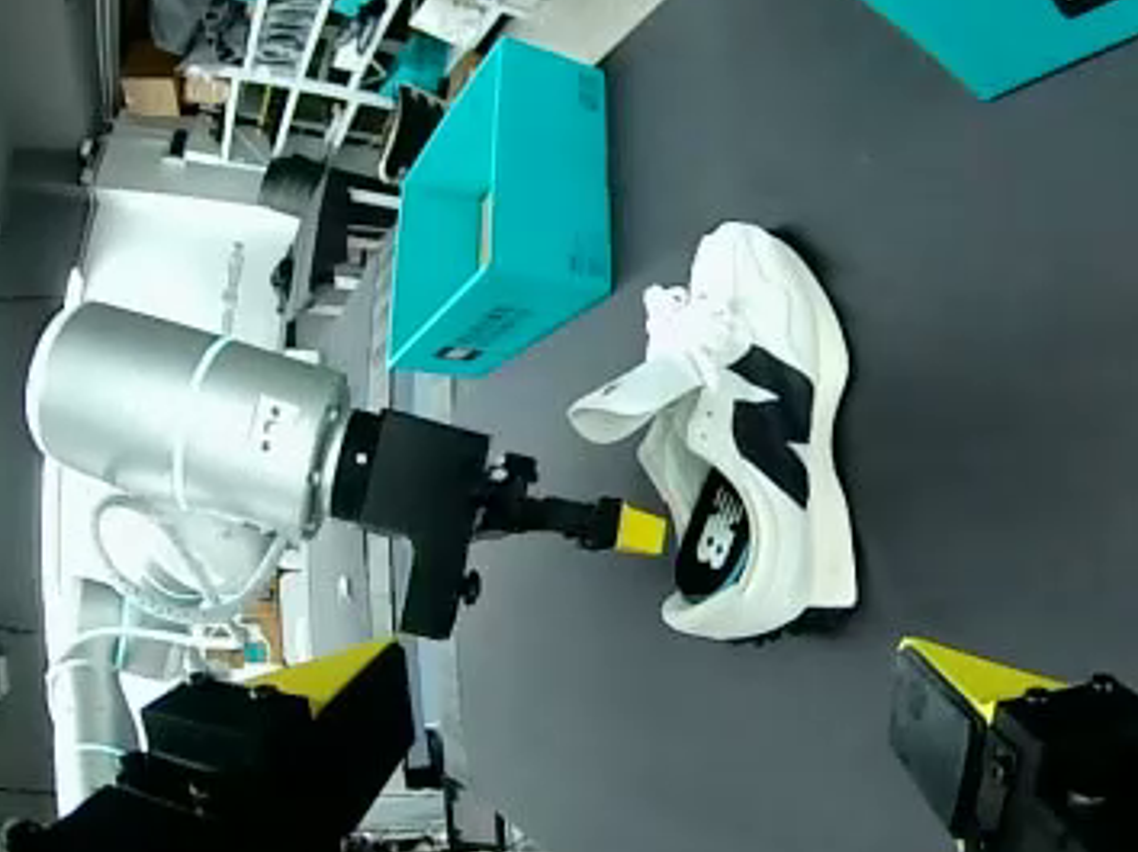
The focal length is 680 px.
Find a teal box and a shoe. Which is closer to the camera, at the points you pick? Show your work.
Teal box: pixel (509, 194), depth ≈ 63.0 cm
Shoe: pixel (737, 387), depth ≈ 41.3 cm
Depths: 41.3 < 63.0
Answer: shoe
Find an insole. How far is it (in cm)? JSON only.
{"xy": [715, 544], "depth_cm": 41.5}
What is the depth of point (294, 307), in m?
3.745
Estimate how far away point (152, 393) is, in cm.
27.4
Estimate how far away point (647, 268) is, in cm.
63.9
